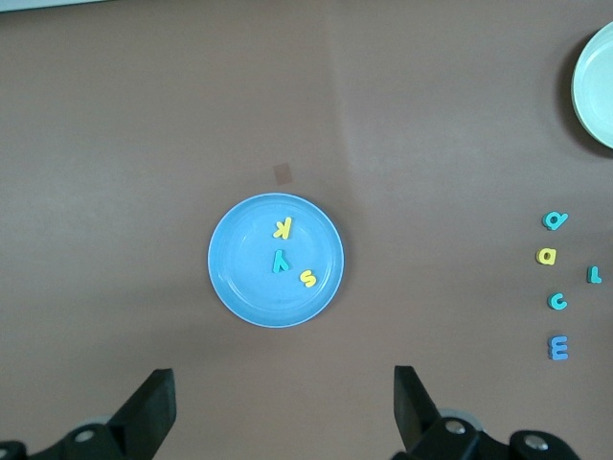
What's the distance from my viewpoint to the spot at pixel (153,45)? Give it in mm. Return JSON.

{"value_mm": 547}

The blue plate near (240,273) — depth? Give it in mm. Return JSON.

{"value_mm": 561}

The spot at pixel (444,91) is how far from the camera? Give it in mm. Return JSON.

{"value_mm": 550}

Give the 3D distance separating the spot at pixel (488,50) and the spot at pixel (153,45). Give it in mm. Return JSON.

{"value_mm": 496}

depth from camera for the spot at pixel (488,50)
Give it in mm. Return JSON.

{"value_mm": 546}

From the camera, how far is the spot at pixel (524,300)? Give it in mm. Return JSON.

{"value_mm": 568}

